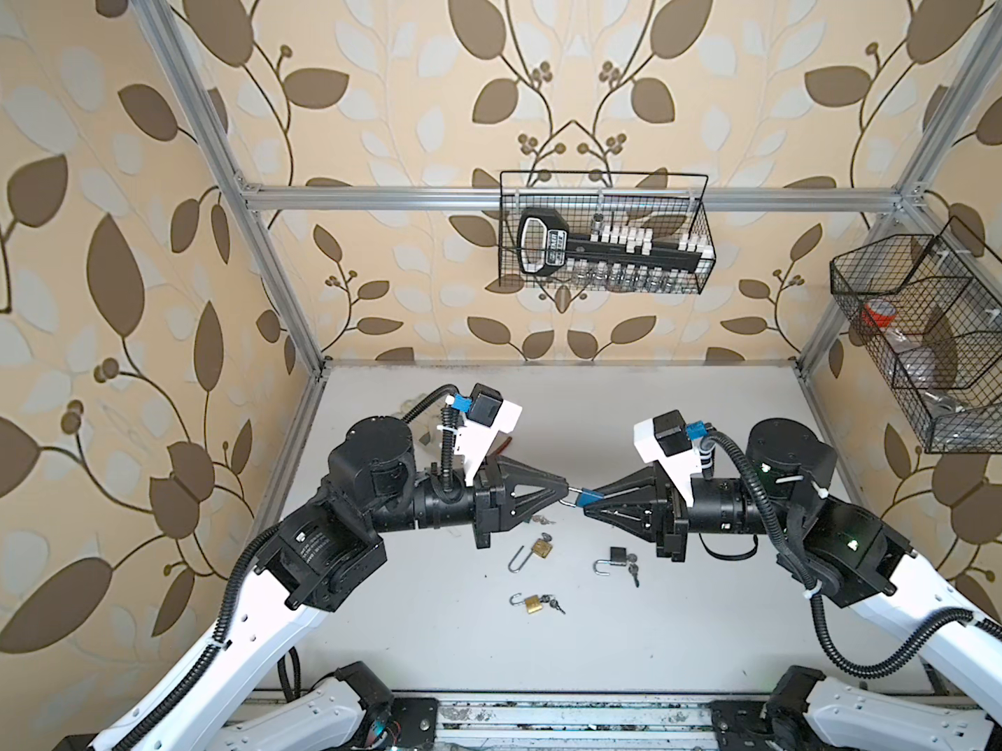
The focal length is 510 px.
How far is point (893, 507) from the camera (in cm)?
97.9
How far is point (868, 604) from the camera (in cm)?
44.6
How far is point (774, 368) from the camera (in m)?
1.232
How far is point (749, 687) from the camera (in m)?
0.792
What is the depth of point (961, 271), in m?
0.781
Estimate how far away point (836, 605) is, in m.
0.474
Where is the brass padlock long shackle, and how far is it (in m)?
(542, 546), 0.933 m
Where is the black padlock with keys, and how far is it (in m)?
(618, 555), 0.915 m
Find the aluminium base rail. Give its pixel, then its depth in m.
(472, 728), 0.766 m
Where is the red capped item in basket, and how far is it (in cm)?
(879, 312), 89.2 cm
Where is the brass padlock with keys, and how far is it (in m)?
(532, 603), 0.862 m
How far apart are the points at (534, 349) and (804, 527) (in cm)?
85.8
